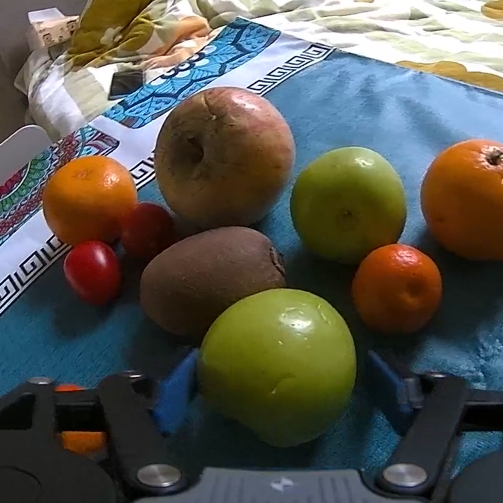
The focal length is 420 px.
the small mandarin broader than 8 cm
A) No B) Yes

A

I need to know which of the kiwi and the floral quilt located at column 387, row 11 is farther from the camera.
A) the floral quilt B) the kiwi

A

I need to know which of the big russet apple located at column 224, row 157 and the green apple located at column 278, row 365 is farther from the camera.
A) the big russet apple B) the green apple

A

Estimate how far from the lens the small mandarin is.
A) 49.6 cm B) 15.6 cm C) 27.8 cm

B

